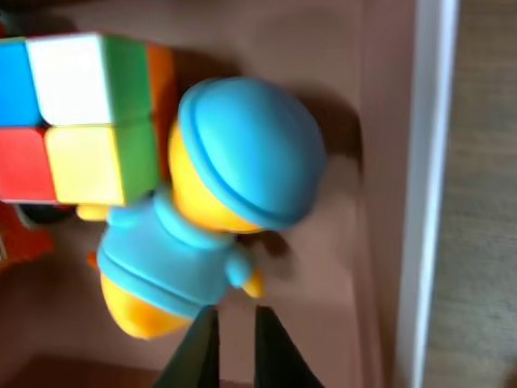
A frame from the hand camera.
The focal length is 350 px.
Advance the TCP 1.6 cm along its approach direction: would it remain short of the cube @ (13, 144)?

yes

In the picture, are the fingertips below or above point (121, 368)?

above

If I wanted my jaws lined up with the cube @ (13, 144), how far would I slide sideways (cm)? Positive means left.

+6.7

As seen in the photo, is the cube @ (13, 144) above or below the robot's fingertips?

above

